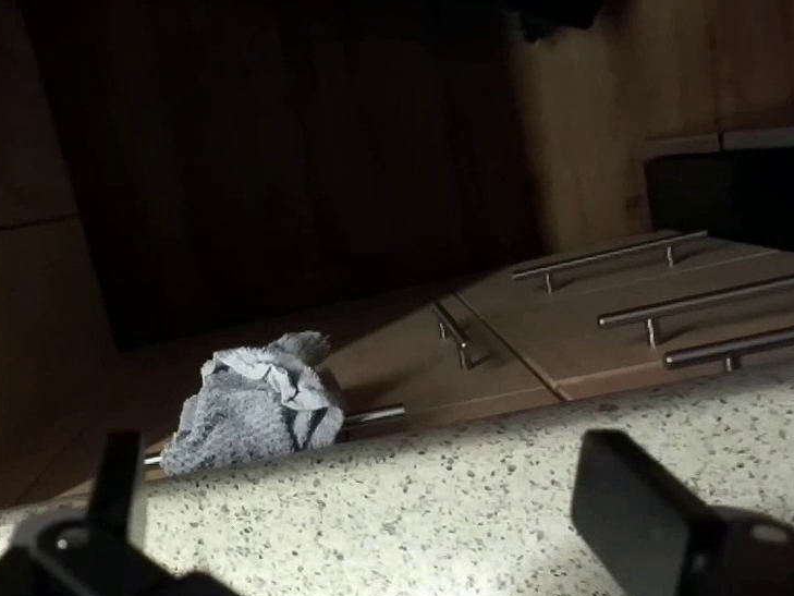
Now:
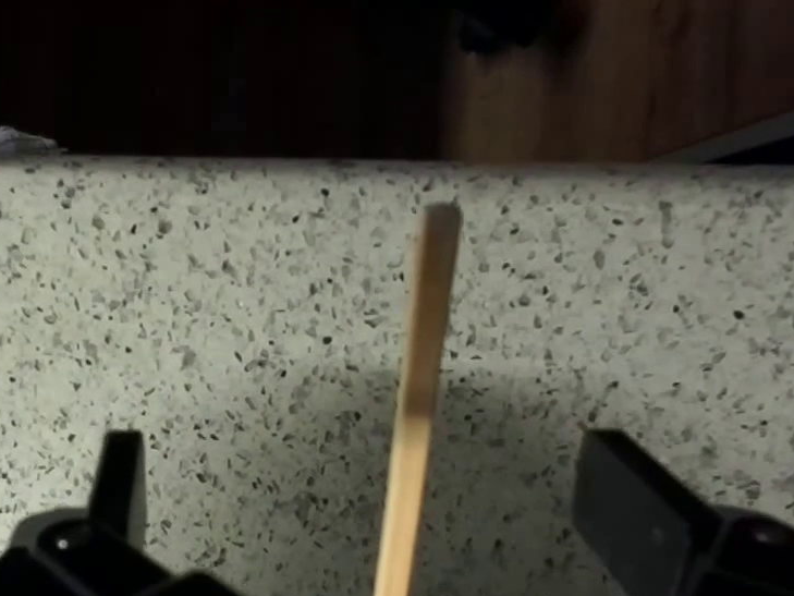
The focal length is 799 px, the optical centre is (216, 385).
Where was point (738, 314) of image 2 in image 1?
out of view
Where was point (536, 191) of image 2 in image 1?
[735, 407]
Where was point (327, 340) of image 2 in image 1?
hidden
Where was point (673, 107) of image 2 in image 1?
[732, 38]
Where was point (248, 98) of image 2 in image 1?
[343, 133]
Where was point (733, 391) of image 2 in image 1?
out of view
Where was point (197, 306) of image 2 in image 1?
[538, 508]
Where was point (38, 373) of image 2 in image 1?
[449, 562]
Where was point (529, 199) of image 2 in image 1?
[731, 412]
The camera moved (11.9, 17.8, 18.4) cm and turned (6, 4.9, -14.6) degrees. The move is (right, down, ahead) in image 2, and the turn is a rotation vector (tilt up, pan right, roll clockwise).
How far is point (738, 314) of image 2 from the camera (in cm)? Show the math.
Match in image 1: out of view, so can't triangulate
Estimated depth ≈ 24.3 cm
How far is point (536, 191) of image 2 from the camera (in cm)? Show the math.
Match in image 1: (735, 407)
Lens distortion: small
With the camera's turn undone = (735, 407) rotated by (-6, -4.9, 14.6) degrees = (619, 605)
Parallax in y = 605 - 191 = 414 px
Pixels from centre = 605 - 385 = 220 px
Depth = (focal length * move down - pixels from centre * move ahead) / parallax = (799 * 17.8 - 220 * 18.4) / 414 = (14222.2 - 4048) / 414 = 10174.2 / 414 = 24.6 cm
